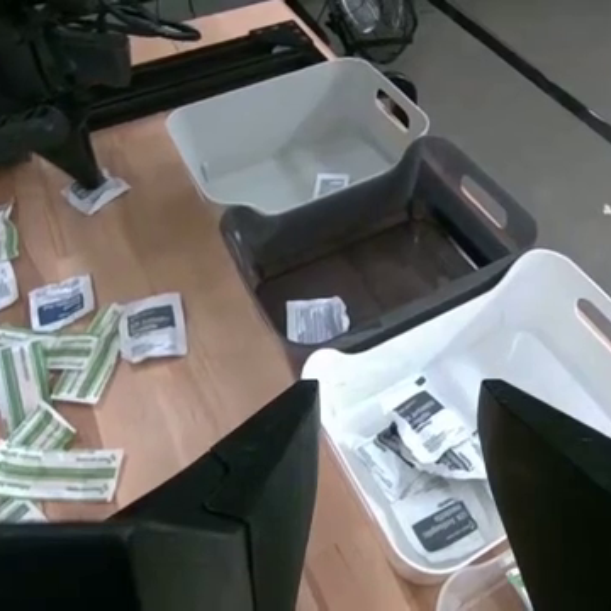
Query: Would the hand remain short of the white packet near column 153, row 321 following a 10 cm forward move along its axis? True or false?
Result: True.
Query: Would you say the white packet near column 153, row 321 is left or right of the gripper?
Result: Left.
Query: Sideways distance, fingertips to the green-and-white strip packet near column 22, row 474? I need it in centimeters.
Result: 22.6 cm to the left.
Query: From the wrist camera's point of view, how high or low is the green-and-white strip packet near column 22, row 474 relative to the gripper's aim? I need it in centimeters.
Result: 17.0 cm down.
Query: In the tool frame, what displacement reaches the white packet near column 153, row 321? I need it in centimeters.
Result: 16.8 cm to the left, 10.5 cm down, 29.7 cm forward.
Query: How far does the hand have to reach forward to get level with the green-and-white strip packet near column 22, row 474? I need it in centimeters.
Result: About 19.4 cm.
